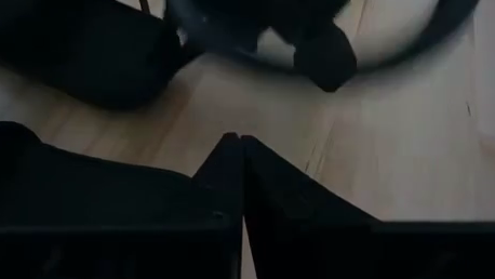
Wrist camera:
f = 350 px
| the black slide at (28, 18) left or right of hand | left |
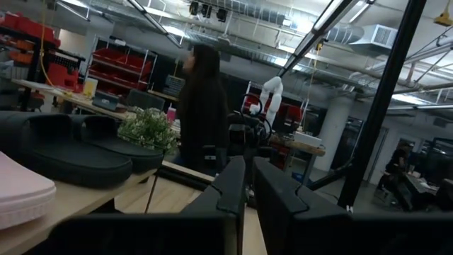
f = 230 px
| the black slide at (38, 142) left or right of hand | left |
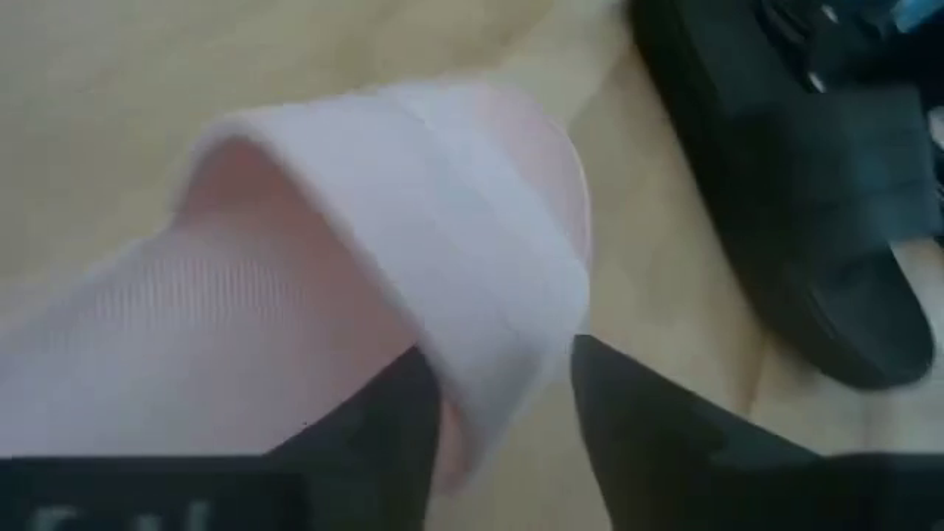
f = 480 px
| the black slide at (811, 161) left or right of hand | right |
